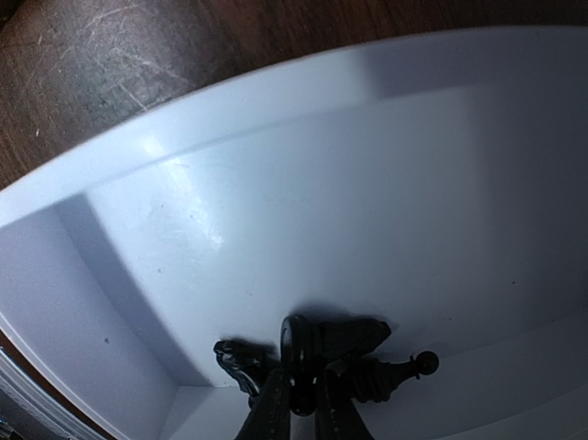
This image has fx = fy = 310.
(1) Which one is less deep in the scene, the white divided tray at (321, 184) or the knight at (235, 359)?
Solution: the white divided tray
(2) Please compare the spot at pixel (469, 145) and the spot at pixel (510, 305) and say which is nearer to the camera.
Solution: the spot at pixel (469, 145)
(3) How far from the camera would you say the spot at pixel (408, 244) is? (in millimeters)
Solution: approximately 76 mm
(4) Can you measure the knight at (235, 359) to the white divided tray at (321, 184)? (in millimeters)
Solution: approximately 65 mm
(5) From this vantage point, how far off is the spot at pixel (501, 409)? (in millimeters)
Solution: approximately 73 mm
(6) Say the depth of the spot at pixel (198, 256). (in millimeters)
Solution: approximately 82 mm
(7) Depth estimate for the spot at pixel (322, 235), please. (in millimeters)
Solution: approximately 77 mm
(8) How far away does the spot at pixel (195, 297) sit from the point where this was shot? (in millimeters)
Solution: approximately 90 mm
